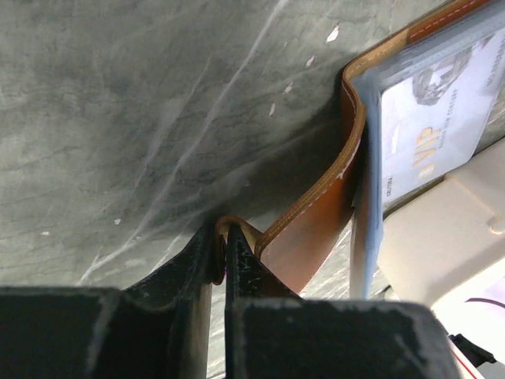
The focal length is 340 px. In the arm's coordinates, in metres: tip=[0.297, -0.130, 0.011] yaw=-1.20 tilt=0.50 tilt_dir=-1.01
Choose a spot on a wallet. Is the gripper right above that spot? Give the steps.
Wallet: pixel (292, 248)
Where the gripper would land: (218, 224)
Gap right in the image ≈ 0.015 m
Gap up in the image ≈ 0.012 m (as if seen from straight overhead; perspective puts the point's pixel below the landing spot)
Image right, in the arm's axes = (cos(yaw), sin(yaw)) = (cos(-1.20), sin(-1.20)) = (0.362, -0.932)
Image up, in the arm's axes = (-sin(yaw), cos(yaw)) = (0.932, 0.362)
Move = gap right × image right + gap up × image up = 0.015 × (0.362, -0.932) + 0.012 × (0.932, 0.362) = (0.017, -0.010) m
Target = tip + move = (0.297, -0.130) + (0.017, -0.010) = (0.314, -0.140) m
Distance to move = √(0.017² + (-0.010)²) = 0.01972 m
Lined up (within 0.02 m)? 0.01972 < 0.02, so yes
